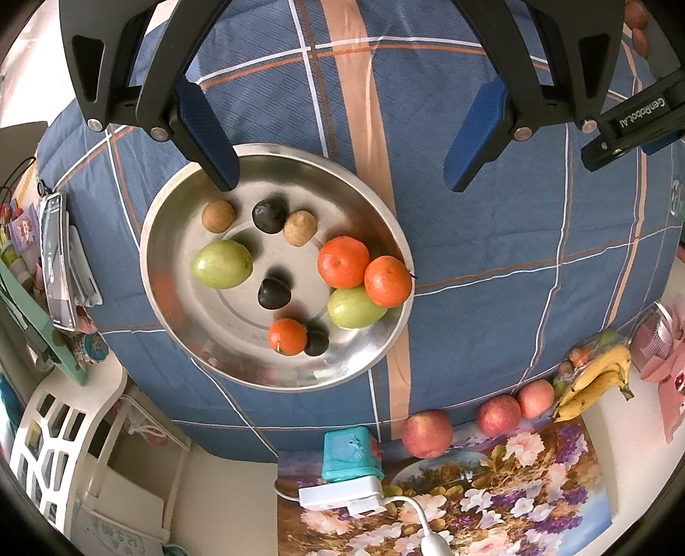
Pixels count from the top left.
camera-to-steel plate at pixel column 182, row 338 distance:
217 mm.
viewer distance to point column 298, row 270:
222 mm.
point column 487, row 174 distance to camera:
187 mm.
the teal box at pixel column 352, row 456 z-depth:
296 mm.
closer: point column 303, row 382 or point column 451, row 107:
Point column 451, row 107.
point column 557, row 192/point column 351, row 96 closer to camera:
Point column 351, row 96.
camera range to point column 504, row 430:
293 mm.
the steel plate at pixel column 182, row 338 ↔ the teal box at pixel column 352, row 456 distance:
274 mm.
